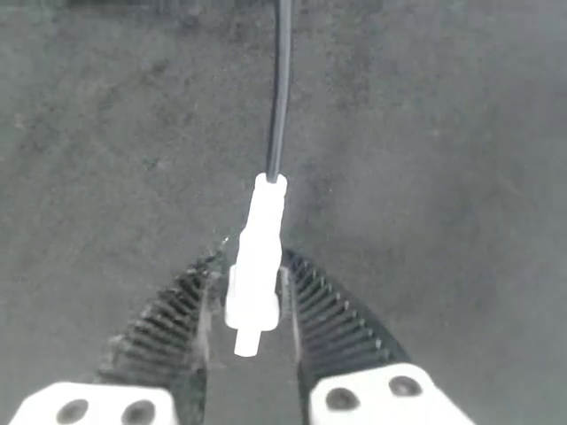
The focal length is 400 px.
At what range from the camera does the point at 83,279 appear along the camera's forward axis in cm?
14.3

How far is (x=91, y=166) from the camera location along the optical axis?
0.427 ft

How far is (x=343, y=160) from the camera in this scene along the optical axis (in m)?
0.14

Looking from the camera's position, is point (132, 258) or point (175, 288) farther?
point (132, 258)

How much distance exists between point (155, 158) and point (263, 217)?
1.73 inches

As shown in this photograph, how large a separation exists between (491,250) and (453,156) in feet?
0.15

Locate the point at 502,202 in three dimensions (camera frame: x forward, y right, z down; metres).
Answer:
(0.155, 0.086, -0.002)

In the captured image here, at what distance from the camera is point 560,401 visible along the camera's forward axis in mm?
197

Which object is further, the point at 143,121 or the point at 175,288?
the point at 143,121

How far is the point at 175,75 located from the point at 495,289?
0.15m

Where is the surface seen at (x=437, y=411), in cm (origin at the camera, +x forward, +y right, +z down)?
(7.2, 2.8, 3.6)

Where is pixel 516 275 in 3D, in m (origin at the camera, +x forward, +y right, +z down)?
(0.168, 0.099, 0.029)

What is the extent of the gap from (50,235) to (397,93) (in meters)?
0.13

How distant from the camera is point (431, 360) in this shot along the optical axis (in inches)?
7.01

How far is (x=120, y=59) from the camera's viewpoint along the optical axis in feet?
0.40

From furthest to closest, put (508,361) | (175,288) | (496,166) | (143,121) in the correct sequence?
(508,361) → (496,166) → (143,121) → (175,288)

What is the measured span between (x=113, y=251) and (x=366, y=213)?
91 mm

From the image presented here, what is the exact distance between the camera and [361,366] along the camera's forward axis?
0.276 ft

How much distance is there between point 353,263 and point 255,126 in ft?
0.21

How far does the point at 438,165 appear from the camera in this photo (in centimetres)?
14.6

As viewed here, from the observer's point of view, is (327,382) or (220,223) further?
(220,223)

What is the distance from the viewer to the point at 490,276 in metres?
0.17

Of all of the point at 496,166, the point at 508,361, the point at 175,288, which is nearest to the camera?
the point at 175,288
